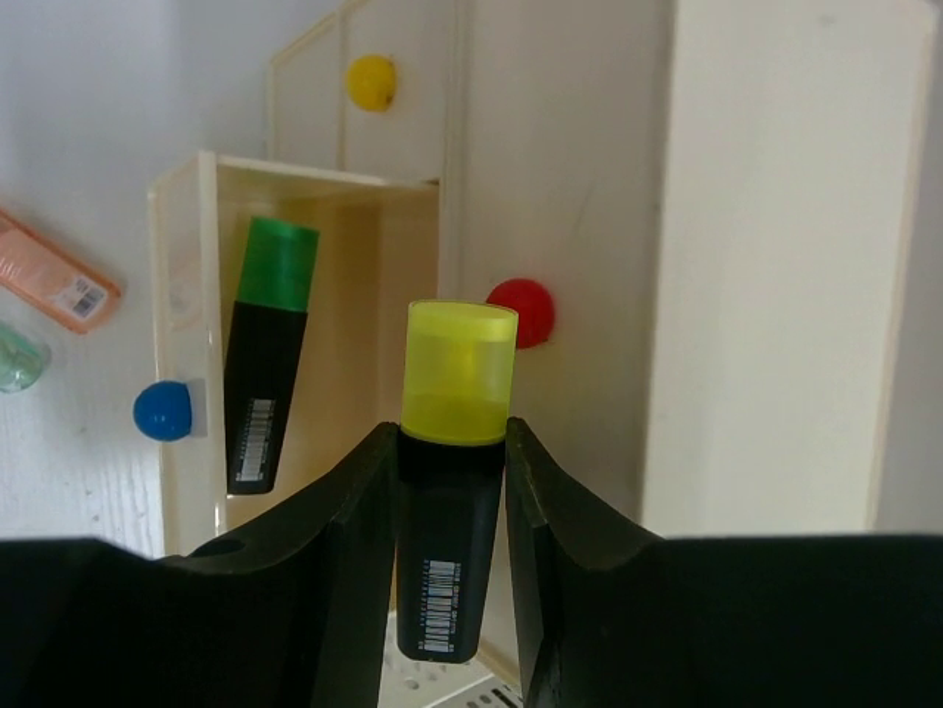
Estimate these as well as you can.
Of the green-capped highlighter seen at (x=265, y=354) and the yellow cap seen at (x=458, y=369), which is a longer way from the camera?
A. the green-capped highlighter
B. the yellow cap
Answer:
A.
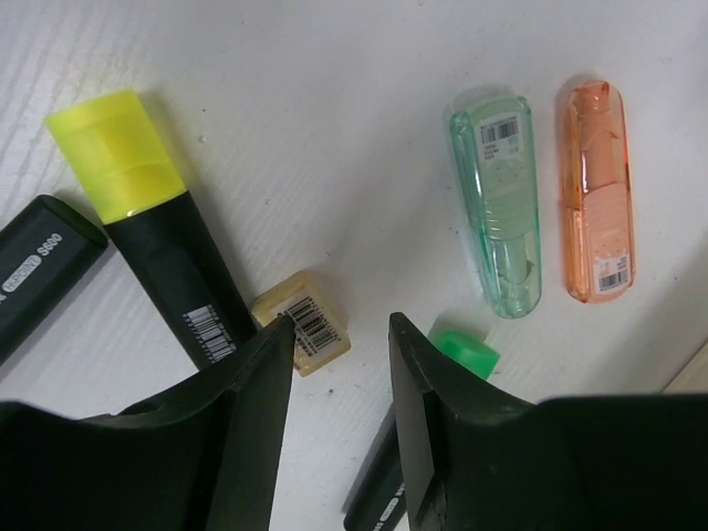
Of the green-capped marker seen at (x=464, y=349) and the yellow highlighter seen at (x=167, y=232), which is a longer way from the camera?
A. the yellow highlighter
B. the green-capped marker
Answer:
B.
